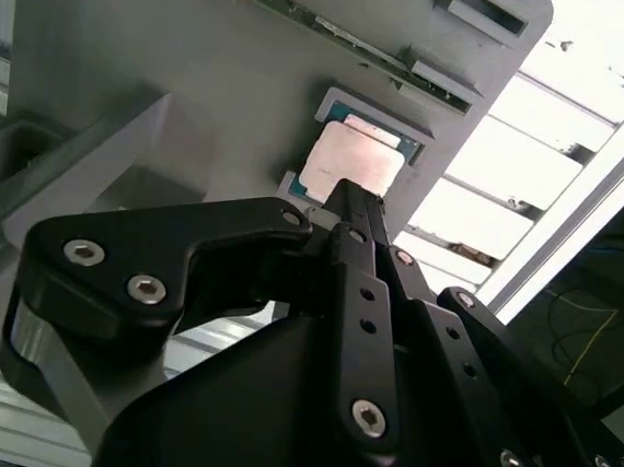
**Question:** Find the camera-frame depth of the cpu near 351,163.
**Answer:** 21.2 centimeters

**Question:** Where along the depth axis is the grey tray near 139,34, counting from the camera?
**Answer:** 20.0 centimeters

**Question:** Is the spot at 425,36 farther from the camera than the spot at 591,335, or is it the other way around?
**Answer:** the spot at 591,335

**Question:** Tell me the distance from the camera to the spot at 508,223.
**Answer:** 24.8 centimeters

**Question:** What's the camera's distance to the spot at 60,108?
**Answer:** 22.3 centimeters

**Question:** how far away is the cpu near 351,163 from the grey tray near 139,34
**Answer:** 11.6 centimeters

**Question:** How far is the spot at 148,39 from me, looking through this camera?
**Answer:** 20.1 centimeters

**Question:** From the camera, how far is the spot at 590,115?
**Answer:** 21.2 centimeters

